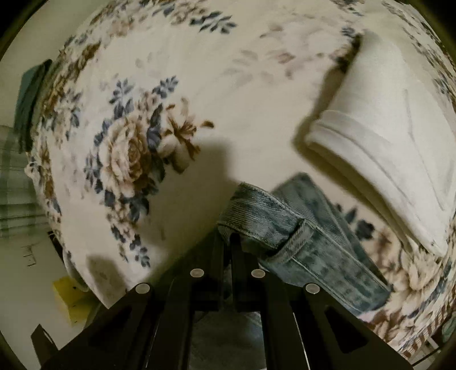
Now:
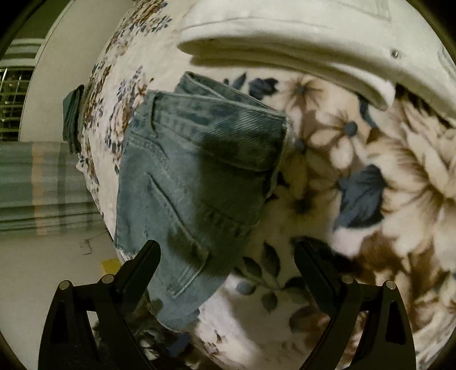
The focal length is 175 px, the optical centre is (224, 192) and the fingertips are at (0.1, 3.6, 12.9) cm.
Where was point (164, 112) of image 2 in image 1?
[319, 259]
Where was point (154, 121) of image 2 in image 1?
[298, 260]
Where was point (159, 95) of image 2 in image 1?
[316, 235]
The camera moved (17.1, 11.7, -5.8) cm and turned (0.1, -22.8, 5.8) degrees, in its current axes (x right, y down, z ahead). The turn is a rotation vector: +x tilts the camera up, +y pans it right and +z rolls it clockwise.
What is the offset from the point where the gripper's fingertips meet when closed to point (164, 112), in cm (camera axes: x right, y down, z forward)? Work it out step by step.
Same point in image 1: (319, 259)
Lens distortion: too large to triangulate
Estimated depth ≈ 14.3 cm
Right of the camera ≈ -5.6 cm
Down from the camera ≈ -7.4 cm
Offset = (right, down, depth) − fingertips = (-5.6, -7.4, 14.3) − (0.1, 3.6, 12.9) = (-5.7, -11.0, 1.4) cm
If I closed now, would that point be between the fingertips? no
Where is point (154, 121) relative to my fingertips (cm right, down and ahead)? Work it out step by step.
Same point in image 1: (298, 260)
Lens distortion: significant, but it mostly cancels in the depth
With the camera's turn undone = (298, 260) rotated by (-0.1, 22.8, -5.8) degrees = (414, 268)
Disparity in x = 414 − 154 = 260 px
Pixels from centre = 414 − 224 = 190 px
Depth = (focal length × move right − pixels from centre × move ahead) ÷ disparity = (175 × 17.1 − 190 × (-5.8)) ÷ 260 = (2992.5 − (-1102)) ÷ 260 = 4094.5 ÷ 260 = 15.7 cm
Right of the camera ≈ -7.1 cm
Down from the camera ≈ -7.2 cm
Offset = (right, down, depth) − fingertips = (-7.1, -7.2, 15.7) − (0.1, 3.6, 12.9) = (-7.2, -10.8, 2.8) cm
If I closed now, would that point be between the fingertips? no
